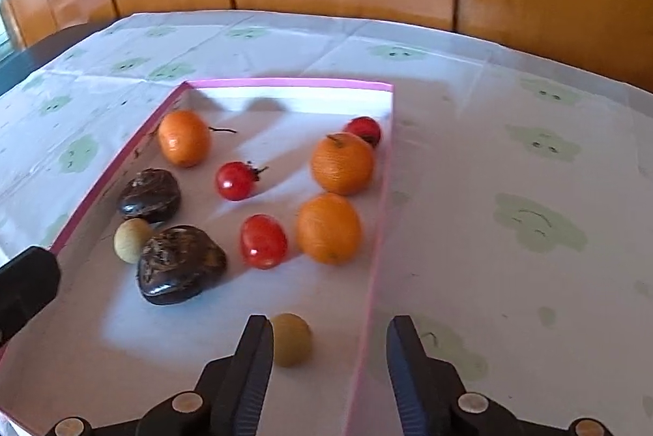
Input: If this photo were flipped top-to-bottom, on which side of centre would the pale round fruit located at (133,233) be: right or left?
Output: left
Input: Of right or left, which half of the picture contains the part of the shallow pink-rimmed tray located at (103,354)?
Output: left
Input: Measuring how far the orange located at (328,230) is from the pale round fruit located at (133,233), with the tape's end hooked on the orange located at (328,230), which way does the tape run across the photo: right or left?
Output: left
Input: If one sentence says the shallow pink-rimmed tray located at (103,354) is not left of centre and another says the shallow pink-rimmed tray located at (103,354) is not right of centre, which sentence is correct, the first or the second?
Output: the second
